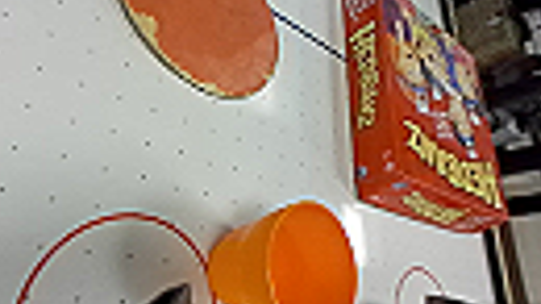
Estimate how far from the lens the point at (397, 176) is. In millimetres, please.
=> The point at (397, 176) appears at a camera distance of 383 mm.
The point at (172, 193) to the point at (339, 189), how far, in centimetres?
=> Straight-line distance, the point at (172, 193) to the point at (339, 189): 19.1 cm.
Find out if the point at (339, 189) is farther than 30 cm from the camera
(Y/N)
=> Y
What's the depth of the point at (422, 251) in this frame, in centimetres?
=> From where the picture was taken, the point at (422, 251) is about 47.6 cm away.
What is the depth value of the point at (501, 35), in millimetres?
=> Along the camera's viewing axis, the point at (501, 35) is 1618 mm out.
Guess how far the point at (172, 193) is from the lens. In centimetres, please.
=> The depth of the point at (172, 193) is 26.4 cm.
